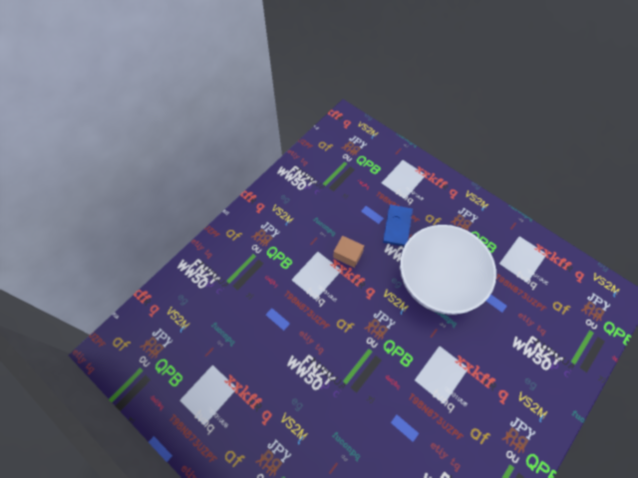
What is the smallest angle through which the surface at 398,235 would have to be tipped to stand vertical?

~90°

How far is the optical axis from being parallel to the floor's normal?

~25°

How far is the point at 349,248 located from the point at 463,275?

~207 millimeters

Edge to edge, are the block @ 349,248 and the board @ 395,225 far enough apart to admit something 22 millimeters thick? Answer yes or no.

yes

